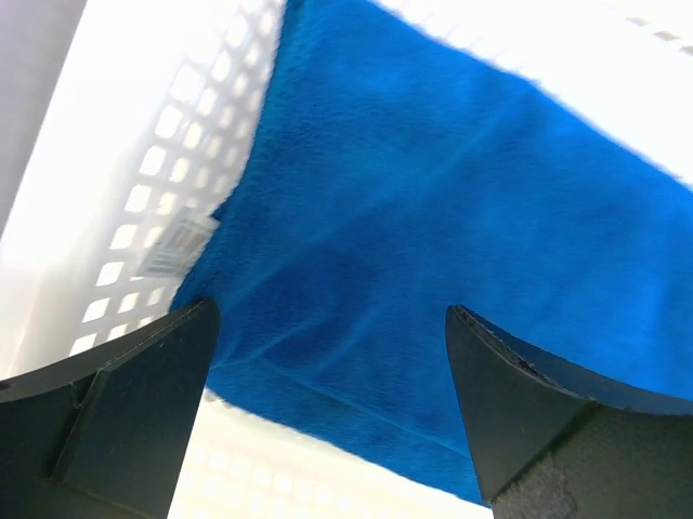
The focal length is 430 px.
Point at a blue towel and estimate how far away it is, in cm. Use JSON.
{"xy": [417, 183], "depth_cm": 16.2}
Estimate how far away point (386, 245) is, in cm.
16.7
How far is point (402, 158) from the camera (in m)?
0.158
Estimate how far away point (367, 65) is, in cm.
15.2
